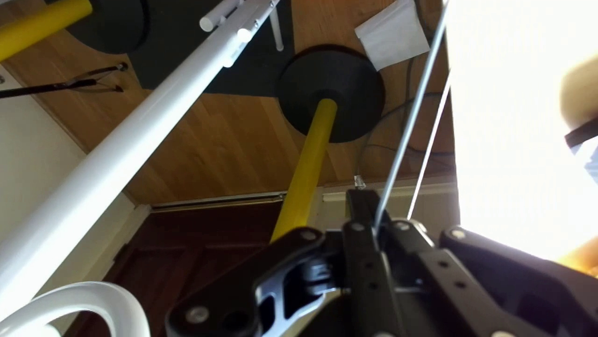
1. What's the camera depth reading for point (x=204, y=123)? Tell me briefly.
Its depth is about 1.40 m.
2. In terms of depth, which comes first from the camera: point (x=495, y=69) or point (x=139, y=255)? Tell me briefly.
Closer: point (x=495, y=69)
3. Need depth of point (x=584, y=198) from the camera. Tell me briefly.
It's about 0.30 m away.
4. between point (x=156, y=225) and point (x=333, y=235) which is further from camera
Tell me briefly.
Point (x=156, y=225) is farther.
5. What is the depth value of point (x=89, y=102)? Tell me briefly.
Point (x=89, y=102) sits about 1.43 m away.
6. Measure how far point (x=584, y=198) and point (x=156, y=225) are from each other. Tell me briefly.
I'd say 1.69 m.
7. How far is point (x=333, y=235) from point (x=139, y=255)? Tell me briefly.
roughly 1.64 m
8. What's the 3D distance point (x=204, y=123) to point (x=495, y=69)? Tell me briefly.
Roughly 1.29 m.
